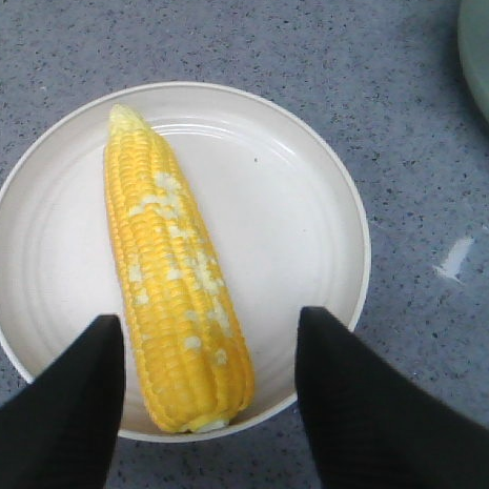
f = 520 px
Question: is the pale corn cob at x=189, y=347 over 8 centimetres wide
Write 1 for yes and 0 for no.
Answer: 0

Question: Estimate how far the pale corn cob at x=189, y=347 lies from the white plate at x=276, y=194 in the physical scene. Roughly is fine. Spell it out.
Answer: Eleven centimetres

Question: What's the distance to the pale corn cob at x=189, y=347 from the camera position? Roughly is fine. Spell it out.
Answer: Twenty centimetres

